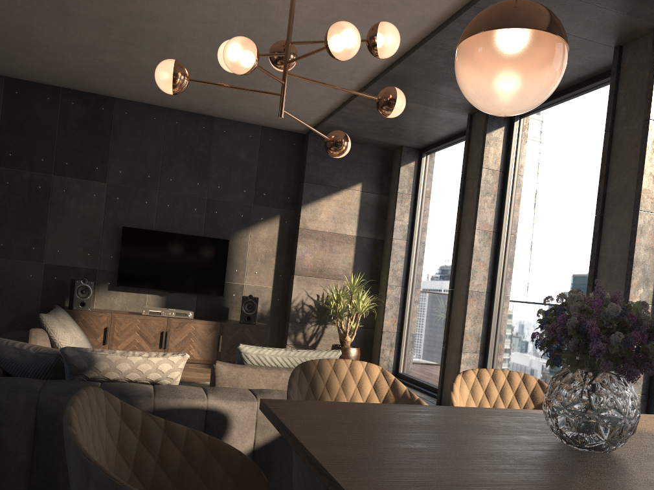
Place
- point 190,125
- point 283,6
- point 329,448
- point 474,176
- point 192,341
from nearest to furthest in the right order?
point 329,448 → point 283,6 → point 474,176 → point 192,341 → point 190,125

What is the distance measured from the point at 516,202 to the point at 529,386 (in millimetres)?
3567

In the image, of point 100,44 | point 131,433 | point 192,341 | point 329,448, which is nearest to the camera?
point 329,448

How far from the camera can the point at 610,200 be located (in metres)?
4.06

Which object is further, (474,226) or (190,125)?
(190,125)

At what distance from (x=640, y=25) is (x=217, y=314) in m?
5.29

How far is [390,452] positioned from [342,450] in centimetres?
10

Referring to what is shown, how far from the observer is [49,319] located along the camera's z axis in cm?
327

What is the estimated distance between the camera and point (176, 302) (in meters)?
7.03

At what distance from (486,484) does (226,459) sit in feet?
2.17

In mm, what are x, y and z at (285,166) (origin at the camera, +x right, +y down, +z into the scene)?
(-541, -1016, 7534)

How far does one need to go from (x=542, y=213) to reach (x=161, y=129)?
4.51m

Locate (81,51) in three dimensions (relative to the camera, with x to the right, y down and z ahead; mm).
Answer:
(-2309, -1814, 5571)

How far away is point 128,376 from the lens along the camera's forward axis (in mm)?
2396

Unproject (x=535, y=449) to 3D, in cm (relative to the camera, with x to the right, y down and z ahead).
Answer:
(48, 47, 127)

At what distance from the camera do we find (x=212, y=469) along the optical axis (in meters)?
1.35

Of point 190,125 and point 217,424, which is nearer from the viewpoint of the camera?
point 217,424

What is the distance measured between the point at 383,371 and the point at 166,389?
93cm

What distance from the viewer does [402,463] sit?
106 cm

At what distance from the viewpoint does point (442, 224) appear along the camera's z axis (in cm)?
682

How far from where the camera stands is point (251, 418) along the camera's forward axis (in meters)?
2.36

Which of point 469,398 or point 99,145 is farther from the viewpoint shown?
point 99,145

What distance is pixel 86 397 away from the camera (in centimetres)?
110
